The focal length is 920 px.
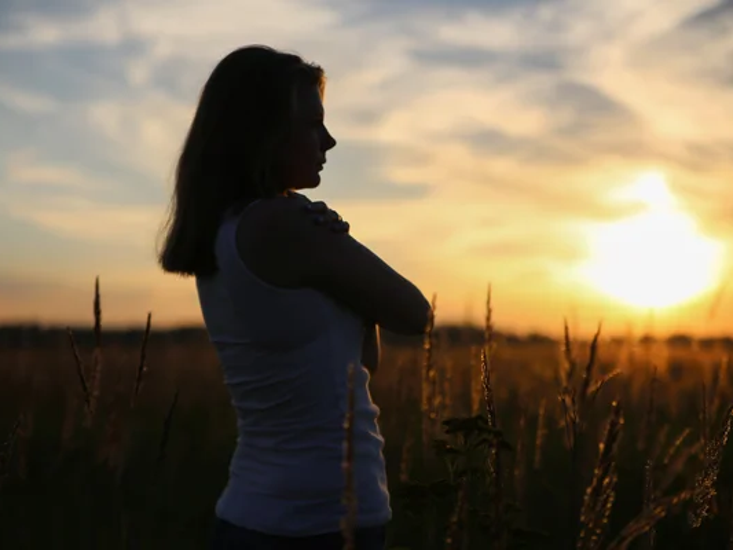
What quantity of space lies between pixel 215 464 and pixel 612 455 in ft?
14.0

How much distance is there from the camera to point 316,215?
6.65 ft

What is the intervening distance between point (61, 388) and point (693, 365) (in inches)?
301

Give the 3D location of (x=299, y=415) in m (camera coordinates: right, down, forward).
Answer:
(-0.15, 0.31, 2.01)

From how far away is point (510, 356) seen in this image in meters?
14.4

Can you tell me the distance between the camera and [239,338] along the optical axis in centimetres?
208

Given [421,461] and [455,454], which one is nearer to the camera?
[455,454]

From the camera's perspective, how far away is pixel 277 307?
200cm

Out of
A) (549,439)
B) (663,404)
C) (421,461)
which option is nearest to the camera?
(421,461)

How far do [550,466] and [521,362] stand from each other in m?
7.54

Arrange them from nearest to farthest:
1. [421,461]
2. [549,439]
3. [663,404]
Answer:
[421,461], [549,439], [663,404]

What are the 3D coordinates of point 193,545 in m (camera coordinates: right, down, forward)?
(-0.84, 1.30, 4.42)

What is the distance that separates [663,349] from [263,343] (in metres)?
5.39

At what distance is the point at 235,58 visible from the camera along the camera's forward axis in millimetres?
2252

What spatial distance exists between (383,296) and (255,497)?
0.53 meters

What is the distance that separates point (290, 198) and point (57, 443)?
5149 mm

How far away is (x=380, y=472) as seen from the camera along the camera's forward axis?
204 centimetres

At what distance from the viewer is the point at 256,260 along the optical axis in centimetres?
201

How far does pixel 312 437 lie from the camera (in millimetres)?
2006

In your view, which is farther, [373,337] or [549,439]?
[549,439]

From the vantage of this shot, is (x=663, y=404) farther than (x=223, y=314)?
Yes

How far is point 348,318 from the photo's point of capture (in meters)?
2.09

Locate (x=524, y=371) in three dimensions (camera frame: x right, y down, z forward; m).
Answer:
(1.79, 1.10, 10.49)
